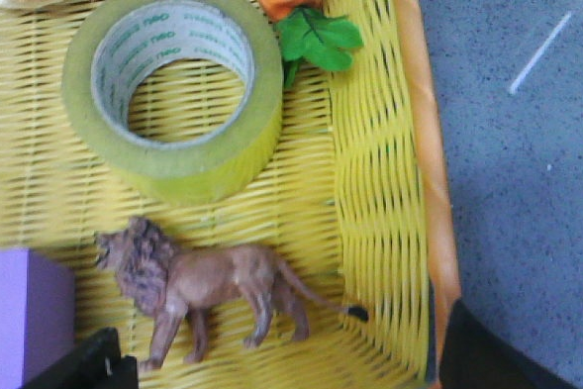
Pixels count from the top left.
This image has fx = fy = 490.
[INFO] the yellow basket seen at [341, 200] sideways correction: Right: 3.3 centimetres
[INFO] move to the yellow tape roll seen at [131, 37] in tool frame: Left: 8.3 centimetres; up: 7.3 centimetres; forward: 18.8 centimetres
[INFO] tool tip to the yellow basket seen at [341, 200] along axis: 16.5 centimetres
